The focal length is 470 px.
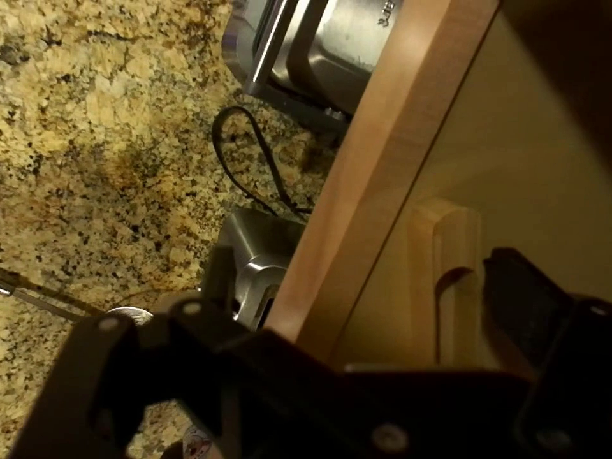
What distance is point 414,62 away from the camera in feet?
0.60

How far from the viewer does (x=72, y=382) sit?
0.09 metres

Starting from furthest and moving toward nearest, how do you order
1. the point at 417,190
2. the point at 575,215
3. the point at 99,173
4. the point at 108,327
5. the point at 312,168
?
the point at 312,168 > the point at 99,173 > the point at 575,215 > the point at 417,190 > the point at 108,327

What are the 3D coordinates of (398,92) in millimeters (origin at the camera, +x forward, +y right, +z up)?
(187, 36, 54)

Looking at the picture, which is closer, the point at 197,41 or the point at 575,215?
the point at 575,215

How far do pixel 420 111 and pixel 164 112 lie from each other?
52.7 centimetres

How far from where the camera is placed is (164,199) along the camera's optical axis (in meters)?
0.68

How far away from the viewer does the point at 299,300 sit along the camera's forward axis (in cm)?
21.0

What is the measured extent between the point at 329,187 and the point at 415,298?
0.206 ft

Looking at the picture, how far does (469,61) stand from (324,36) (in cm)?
37.0

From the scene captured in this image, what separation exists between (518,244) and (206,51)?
1.741 ft

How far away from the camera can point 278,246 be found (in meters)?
0.60

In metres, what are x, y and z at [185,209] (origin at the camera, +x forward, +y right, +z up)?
(0.688, -0.180, 0.030)

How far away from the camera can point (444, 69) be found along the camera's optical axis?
0.591 ft

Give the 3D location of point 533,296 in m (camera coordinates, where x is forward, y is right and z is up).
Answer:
(0.136, 0.064, -0.019)

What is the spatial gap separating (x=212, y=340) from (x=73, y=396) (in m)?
0.03

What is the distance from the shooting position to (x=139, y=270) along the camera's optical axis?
2.292ft

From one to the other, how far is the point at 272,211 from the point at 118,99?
0.27 metres

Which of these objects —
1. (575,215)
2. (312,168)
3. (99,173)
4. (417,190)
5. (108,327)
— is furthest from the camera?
(312,168)

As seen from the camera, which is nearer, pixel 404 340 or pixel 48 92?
pixel 404 340

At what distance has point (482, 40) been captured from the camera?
0.18 meters

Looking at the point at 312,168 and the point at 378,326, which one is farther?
the point at 312,168

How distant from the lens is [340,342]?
8.15 inches
